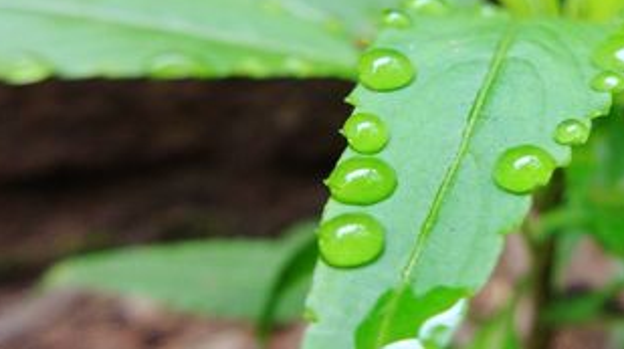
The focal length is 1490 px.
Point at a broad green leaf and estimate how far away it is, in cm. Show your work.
Pixel: (451, 168)
Edge pixels: (354, 345), (544, 19)
Size in the image = sqrt((544 - 354)**2 + (345 - 19)**2) = 377 px
Actual size ~ 2.5 cm
Depth = focal length * actual size / size in the image = 1490 * 2.5 / 377 = 9.9 cm
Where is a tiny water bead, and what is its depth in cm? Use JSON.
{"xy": [362, 180], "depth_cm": 9.4}
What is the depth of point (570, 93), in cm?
10.1
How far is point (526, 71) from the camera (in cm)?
10.4
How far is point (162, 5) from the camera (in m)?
0.143
